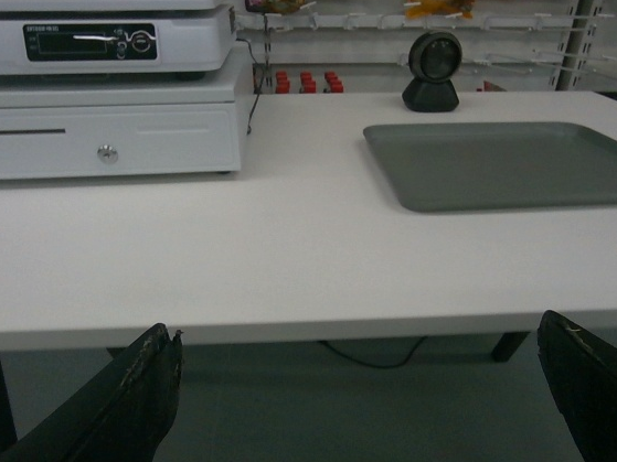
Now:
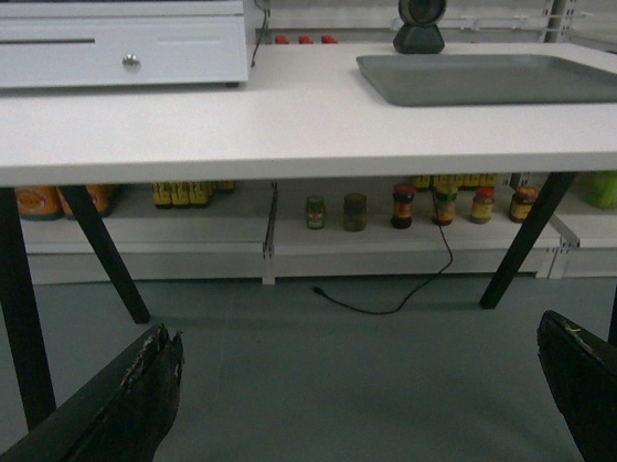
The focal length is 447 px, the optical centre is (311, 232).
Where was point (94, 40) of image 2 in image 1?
[64, 130]
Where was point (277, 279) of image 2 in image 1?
hidden
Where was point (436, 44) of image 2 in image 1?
[450, 102]
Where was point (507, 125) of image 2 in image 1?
[539, 242]
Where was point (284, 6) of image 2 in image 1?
[285, 39]
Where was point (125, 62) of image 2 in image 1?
[100, 153]
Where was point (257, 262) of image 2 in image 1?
hidden
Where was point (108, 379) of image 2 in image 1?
on the gripper
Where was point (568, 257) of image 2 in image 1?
hidden
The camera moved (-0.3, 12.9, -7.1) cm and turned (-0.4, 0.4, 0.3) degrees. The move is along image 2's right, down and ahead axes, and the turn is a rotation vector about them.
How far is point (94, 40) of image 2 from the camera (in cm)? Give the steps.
Same point in image 1: (64, 130)
Lens distortion: small
Corrected for the turn = (64, 130) rotated by (0.4, -0.4, -0.3) degrees = (59, 128)
Parallax in y = 128 - 40 = 88 px
Pixels from centre = 128 - 232 = -104 px
Depth = (focal length * move down - pixels from centre * move ahead) / parallax = (447 * 12.9 - (-104) * (-7.1)) / 88 = (5766.3 - 738.4) / 88 = 5027.9 / 88 = 57.1 cm
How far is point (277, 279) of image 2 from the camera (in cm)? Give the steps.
Same point in image 1: hidden, so can't triangulate
Depth by eye ≈ 146.7 cm
